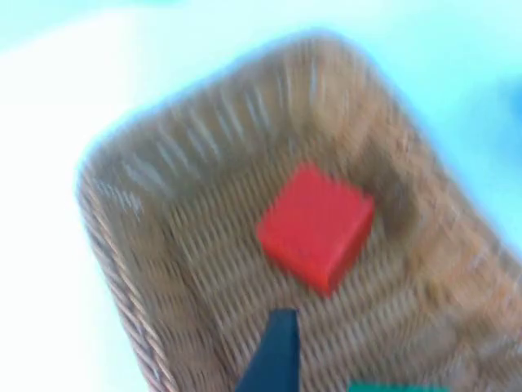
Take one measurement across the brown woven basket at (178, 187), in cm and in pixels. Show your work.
Physical size: about 22.1 cm
Edges: (83, 212), (473, 211)
Size in the image = sqrt((473 - 83)^2 + (212 - 211)^2) = 390 px
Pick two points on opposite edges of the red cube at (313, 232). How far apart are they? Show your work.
Physical size: about 6.3 cm
Edges: (288, 270), (346, 183)
Size in the image = sqrt((346 - 288)^2 + (270 - 183)^2) = 105 px
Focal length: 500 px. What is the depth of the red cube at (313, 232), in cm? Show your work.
Distance = focal length * physical size / size in the image = 500 * 6.3 / 105 = 30.0 cm
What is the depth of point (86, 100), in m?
0.413
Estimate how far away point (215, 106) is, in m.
0.325
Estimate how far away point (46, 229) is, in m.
0.373
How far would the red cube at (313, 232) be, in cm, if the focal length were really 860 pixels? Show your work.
Distance = focal length * physical size / size in the image = 860 * 6.3 / 105 = 51.6 cm
